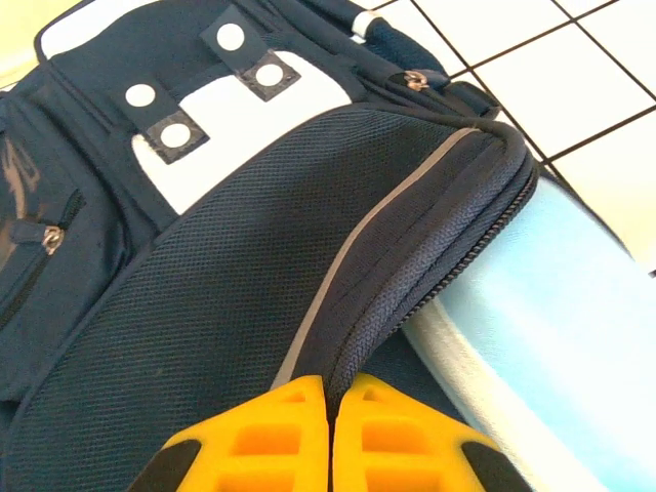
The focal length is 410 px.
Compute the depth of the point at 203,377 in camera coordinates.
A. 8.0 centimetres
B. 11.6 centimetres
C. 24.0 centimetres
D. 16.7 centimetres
D
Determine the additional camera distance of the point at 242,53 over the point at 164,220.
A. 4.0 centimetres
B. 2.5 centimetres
A
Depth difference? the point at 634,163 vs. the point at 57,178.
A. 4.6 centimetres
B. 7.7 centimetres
A
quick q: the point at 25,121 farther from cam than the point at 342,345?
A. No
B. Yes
B
